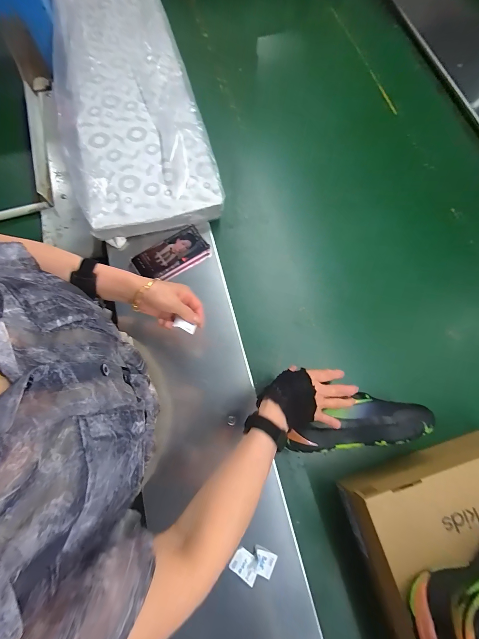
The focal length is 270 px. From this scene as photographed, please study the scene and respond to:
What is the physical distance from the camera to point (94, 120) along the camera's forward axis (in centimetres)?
62.9

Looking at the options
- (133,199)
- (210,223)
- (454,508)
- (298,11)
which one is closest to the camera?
(454,508)

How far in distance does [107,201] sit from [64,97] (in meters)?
0.35

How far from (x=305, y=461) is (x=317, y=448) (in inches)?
4.02

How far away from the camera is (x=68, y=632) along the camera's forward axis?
0.15 m

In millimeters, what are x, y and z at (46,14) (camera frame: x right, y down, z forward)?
(-522, -823, 697)

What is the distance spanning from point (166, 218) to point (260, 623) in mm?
854

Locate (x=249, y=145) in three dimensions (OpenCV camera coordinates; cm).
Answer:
(3.4, -63.1, 97.2)

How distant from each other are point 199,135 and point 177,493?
836 millimetres

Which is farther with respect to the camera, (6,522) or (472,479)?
(472,479)

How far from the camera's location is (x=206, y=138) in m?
0.62

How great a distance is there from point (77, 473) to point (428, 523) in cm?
48.1

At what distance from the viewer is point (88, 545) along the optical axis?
0.22 meters

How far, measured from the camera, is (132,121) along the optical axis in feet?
2.08

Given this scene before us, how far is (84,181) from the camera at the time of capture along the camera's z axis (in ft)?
1.86

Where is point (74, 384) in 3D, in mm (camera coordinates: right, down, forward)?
(-143, 56, 229)

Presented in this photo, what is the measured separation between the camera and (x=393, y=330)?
0.66m

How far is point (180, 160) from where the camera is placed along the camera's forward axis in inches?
23.56

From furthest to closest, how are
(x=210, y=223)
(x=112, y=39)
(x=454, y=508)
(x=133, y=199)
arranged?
(x=112, y=39) > (x=210, y=223) > (x=133, y=199) > (x=454, y=508)

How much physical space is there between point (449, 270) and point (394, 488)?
528mm

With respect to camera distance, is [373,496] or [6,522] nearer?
[6,522]

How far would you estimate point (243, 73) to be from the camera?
2.945 ft

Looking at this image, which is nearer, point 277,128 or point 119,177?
point 119,177
